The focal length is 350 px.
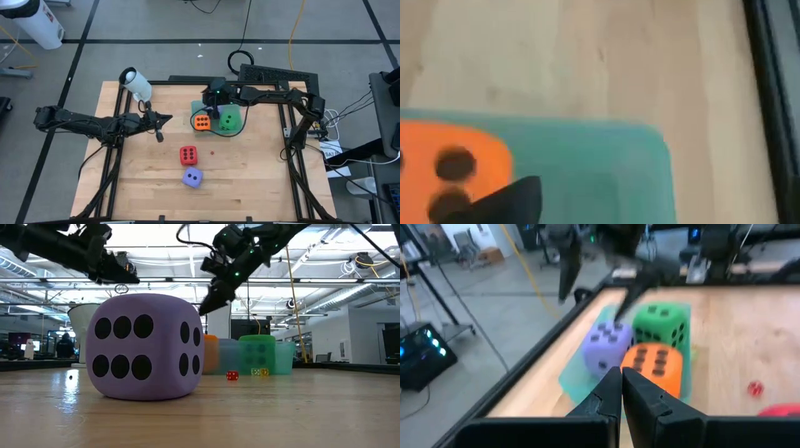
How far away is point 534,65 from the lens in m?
0.272

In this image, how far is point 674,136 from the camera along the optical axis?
27.8cm

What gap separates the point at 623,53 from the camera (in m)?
0.297

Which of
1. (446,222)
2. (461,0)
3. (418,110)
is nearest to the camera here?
(446,222)

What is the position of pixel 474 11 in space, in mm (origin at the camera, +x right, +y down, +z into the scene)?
(-93, -75, 278)

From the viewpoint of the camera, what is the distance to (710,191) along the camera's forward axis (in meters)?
0.267

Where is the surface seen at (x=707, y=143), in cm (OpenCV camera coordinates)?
(8.9, 2.6, 28.4)

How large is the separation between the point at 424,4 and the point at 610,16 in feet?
0.468

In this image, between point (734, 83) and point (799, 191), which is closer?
point (799, 191)

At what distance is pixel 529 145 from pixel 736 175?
16.7 centimetres

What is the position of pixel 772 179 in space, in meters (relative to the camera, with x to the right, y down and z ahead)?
(0.148, 0.059, 0.289)

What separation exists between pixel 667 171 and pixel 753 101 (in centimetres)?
12.0

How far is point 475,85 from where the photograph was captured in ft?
0.832

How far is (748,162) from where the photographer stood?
0.946 ft

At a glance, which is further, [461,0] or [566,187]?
[461,0]

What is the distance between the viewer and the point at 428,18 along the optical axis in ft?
0.870

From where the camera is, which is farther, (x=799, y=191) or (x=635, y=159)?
(x=635, y=159)

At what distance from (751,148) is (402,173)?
26.0 cm

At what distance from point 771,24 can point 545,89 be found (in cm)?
24.1

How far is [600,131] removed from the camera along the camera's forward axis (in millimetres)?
261

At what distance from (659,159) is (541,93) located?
0.101 meters

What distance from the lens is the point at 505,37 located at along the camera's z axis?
0.276 meters

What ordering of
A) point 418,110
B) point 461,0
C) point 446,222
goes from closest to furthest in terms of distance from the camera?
point 446,222 < point 418,110 < point 461,0
